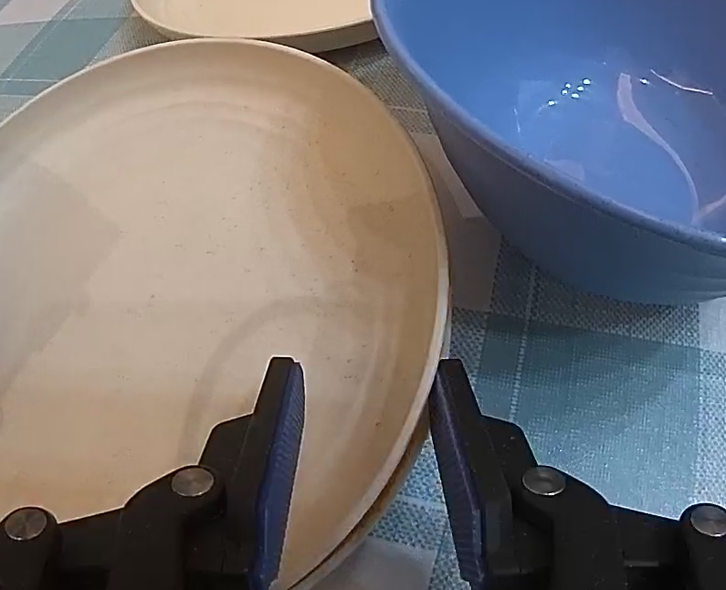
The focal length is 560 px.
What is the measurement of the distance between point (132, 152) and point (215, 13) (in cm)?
15.1

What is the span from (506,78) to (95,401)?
0.183m

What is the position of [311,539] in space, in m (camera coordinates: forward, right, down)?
(0.120, -0.012, 0.057)

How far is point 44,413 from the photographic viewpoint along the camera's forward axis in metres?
0.158

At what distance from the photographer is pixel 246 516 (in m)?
0.074

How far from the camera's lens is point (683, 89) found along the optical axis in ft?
0.641

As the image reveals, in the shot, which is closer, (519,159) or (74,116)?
(519,159)

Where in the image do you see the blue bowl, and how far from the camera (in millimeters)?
[639, 120], 202 millimeters

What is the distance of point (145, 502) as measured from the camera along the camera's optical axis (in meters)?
0.073

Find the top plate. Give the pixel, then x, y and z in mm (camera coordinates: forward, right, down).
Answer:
(173, 284), at (179, -63, -3)

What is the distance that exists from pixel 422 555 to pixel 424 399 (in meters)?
0.063

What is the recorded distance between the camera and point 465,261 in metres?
0.195

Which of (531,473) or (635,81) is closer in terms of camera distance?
(531,473)

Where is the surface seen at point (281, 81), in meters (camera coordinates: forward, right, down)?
(0.184, -0.028, -0.074)

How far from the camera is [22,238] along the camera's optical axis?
0.180 m

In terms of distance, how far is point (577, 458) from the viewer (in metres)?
0.161

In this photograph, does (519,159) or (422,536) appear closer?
(519,159)

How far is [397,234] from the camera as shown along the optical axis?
0.159m

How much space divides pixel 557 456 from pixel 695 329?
2.77 inches
